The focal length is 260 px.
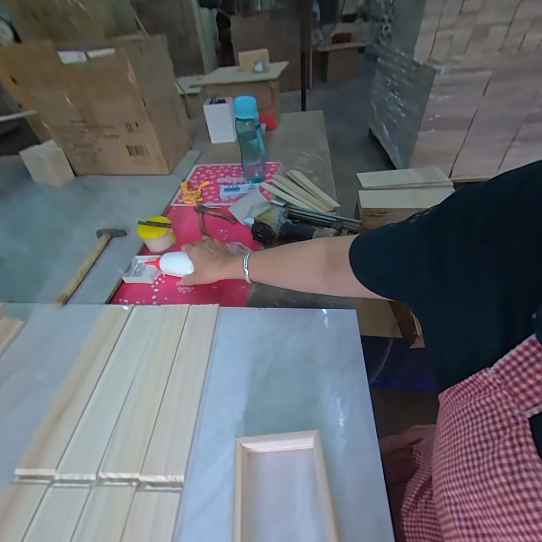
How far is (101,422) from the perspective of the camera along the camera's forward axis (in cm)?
38.2

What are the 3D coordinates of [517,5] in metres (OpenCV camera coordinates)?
(1.355, -1.461, 1.445)

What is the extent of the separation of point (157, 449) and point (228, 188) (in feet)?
2.306

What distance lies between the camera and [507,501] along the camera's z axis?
6.10 inches

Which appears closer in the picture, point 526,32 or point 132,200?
point 132,200

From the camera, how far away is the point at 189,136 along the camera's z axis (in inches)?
43.46

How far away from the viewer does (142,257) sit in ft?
2.147

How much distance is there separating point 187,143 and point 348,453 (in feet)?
3.778

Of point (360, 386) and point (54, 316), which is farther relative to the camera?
point (54, 316)

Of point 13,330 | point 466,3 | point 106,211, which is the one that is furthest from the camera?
point 466,3

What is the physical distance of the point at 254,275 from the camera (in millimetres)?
461

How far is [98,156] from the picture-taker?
36.56 inches

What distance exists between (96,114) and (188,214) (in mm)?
430

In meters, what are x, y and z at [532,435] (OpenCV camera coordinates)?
(0.153, 0.097, 0.154)

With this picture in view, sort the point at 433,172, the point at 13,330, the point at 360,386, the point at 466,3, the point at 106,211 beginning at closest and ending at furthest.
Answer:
the point at 360,386 → the point at 13,330 → the point at 106,211 → the point at 433,172 → the point at 466,3

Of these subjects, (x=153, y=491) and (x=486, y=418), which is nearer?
(x=486, y=418)

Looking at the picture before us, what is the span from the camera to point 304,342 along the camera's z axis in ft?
1.494

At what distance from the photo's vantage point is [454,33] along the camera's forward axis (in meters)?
1.579

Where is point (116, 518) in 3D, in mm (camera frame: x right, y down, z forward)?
(-182, 292, 309)

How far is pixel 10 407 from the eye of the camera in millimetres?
406

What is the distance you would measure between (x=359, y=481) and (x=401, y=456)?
0.314 ft

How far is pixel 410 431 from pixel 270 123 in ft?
3.990

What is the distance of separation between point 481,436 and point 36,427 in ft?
1.768
